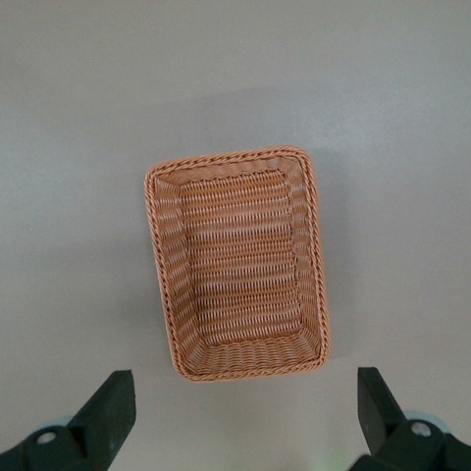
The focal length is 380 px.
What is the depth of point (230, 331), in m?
0.638
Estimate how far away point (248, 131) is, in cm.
58.7
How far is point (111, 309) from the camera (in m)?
0.640
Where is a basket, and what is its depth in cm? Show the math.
Location: (235, 220)
Opposite edges: (225, 153), (253, 376)
Apparent span = √((253 − 225)² + (376 − 153)²) = 225 px
True span ≈ 34.2 cm
Distance = focal length × true span ÷ apparent span = 380 × 34.2 ÷ 225 = 57.8 cm
